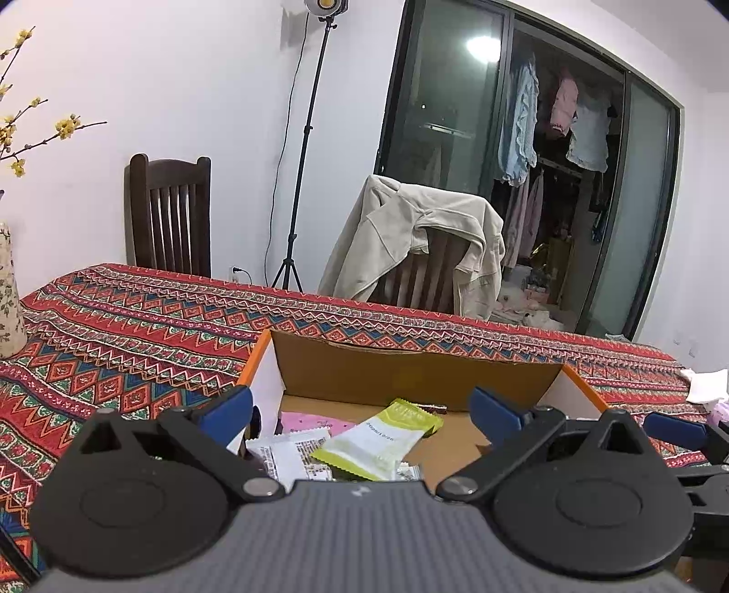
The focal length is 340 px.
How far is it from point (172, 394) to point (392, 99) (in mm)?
1876

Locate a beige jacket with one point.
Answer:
[410, 246]

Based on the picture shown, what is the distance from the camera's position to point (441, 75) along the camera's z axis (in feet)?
5.46

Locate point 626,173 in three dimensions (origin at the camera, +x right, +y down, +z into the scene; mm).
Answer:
(1893, -931, 1757)

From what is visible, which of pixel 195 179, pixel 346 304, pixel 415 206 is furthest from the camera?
pixel 415 206

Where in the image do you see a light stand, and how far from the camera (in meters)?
(303, 150), 1.573 meters

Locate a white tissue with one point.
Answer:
(706, 386)

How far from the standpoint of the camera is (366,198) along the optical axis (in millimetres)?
1081

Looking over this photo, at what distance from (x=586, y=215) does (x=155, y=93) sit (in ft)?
13.07

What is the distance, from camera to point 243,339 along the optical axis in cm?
41.9

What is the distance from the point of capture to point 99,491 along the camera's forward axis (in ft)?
0.14

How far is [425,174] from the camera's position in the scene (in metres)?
1.92

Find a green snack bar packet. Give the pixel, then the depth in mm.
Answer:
(378,440), 228 mm

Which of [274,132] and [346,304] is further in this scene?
[274,132]

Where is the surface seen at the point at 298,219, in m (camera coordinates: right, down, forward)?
(-0.330, -0.439, 1.716)

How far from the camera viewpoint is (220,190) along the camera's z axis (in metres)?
1.12

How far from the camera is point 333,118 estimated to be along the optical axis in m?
1.58

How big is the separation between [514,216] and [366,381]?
3.06 m

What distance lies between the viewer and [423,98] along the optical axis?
5.651ft

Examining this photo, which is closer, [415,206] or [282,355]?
[282,355]

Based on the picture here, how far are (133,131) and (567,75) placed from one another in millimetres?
2920
